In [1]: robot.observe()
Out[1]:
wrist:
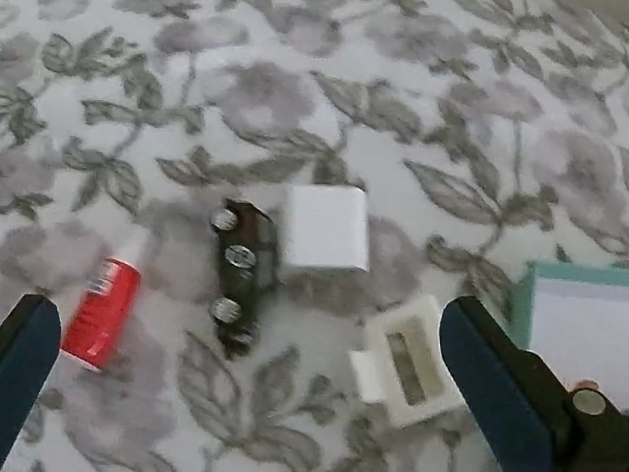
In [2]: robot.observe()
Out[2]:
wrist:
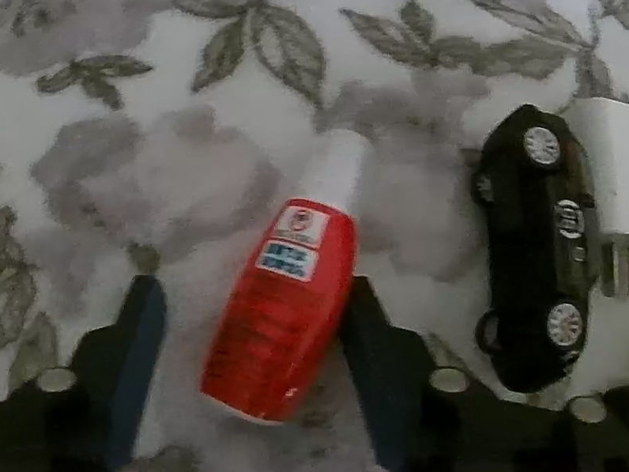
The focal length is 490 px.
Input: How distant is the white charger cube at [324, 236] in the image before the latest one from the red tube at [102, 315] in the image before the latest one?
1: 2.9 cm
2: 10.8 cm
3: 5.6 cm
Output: 2: 10.8 cm
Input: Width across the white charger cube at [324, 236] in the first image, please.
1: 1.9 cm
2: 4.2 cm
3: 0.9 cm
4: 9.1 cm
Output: 2: 4.2 cm
